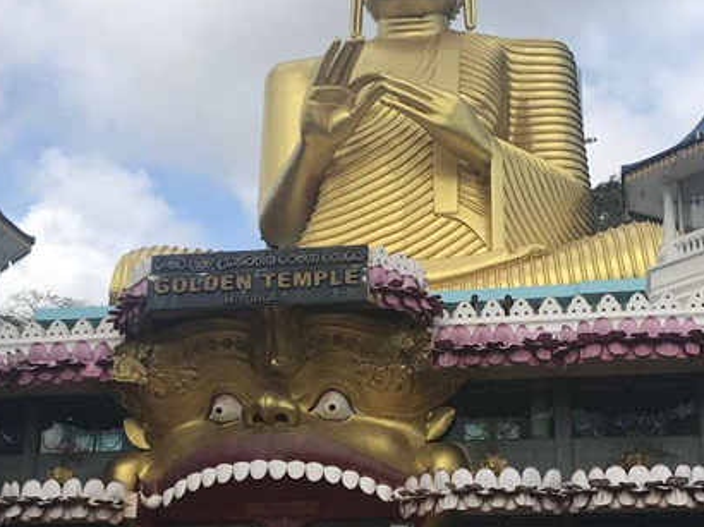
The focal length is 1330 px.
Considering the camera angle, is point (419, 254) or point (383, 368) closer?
point (383, 368)

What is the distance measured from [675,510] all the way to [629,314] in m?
3.58

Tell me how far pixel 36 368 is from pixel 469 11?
54.1ft

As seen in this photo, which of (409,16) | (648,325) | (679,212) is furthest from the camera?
(409,16)

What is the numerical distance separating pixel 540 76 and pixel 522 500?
49.1 feet

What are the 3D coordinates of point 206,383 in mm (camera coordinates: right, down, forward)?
(-2731, 2260, 24929)

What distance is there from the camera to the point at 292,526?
24.7 metres

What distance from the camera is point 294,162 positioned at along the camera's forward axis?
102 ft

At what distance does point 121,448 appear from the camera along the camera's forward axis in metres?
26.4

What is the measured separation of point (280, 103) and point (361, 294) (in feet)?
40.0

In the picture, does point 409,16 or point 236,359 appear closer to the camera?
point 236,359

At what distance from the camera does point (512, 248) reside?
1164 inches

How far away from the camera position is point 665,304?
2433 cm

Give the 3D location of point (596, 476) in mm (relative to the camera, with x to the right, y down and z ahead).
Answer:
(4182, 3635, 22609)

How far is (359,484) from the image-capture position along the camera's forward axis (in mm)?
23594

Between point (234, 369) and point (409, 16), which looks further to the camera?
point (409, 16)

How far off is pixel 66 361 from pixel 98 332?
44.8 inches

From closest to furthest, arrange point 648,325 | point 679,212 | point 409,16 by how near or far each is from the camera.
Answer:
1. point 648,325
2. point 679,212
3. point 409,16

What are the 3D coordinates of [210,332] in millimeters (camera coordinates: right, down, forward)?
(-2633, 1276, 24687)

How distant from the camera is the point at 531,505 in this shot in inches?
889

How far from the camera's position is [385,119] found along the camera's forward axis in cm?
3227

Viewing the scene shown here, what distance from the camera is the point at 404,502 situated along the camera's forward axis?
23.4m

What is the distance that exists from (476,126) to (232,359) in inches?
351
